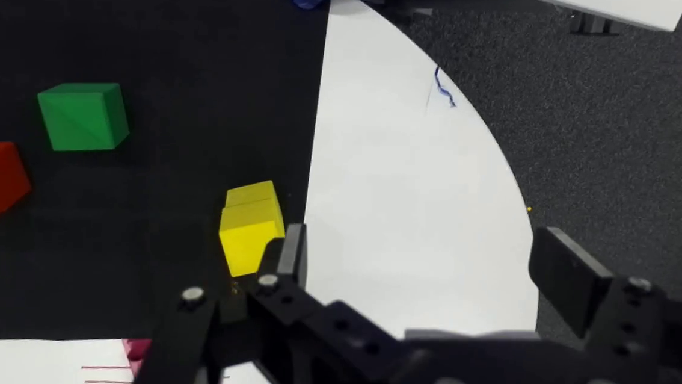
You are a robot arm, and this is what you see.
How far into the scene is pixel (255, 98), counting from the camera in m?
0.434

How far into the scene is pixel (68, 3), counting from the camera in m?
0.372

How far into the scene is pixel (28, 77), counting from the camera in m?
0.389

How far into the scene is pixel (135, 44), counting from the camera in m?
0.394

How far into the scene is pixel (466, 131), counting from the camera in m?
0.496

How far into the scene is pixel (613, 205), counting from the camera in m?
1.607

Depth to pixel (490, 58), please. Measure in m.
1.287

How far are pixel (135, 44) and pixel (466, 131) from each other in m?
0.347

